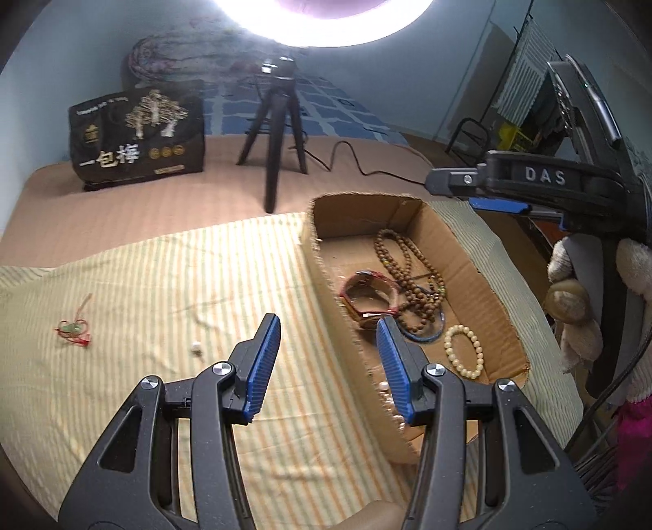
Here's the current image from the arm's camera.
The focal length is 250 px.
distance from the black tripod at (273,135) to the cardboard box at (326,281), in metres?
0.204 metres

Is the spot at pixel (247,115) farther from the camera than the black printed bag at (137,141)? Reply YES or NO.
YES

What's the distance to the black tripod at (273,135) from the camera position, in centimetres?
28.2 centimetres

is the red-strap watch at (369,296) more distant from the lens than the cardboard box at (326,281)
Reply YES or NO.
YES

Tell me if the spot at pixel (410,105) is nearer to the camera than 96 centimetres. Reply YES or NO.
NO

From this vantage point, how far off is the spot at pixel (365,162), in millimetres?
474 millimetres

